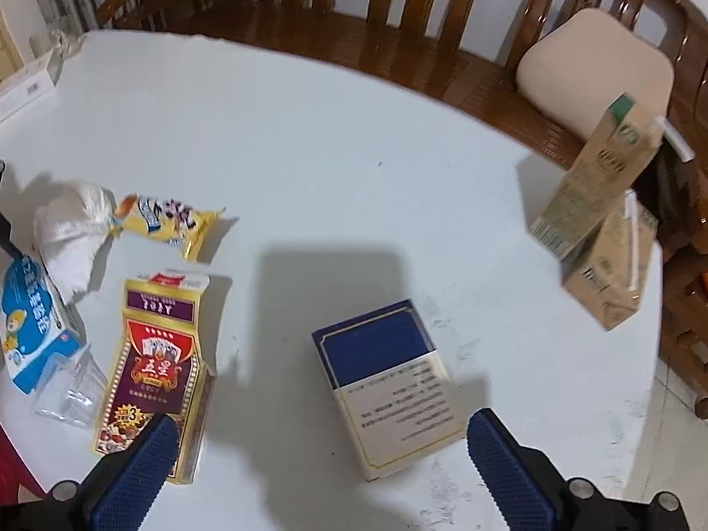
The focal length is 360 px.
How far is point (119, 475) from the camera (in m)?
0.072
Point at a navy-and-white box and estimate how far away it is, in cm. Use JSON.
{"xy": [385, 385], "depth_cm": 18.0}
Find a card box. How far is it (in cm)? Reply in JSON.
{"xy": [156, 367], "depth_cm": 18.3}
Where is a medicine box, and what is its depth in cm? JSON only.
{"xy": [33, 326], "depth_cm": 18.6}
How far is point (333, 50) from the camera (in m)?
0.797
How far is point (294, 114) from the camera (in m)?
0.299
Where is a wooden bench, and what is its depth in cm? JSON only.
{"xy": [385, 16], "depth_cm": 83.8}
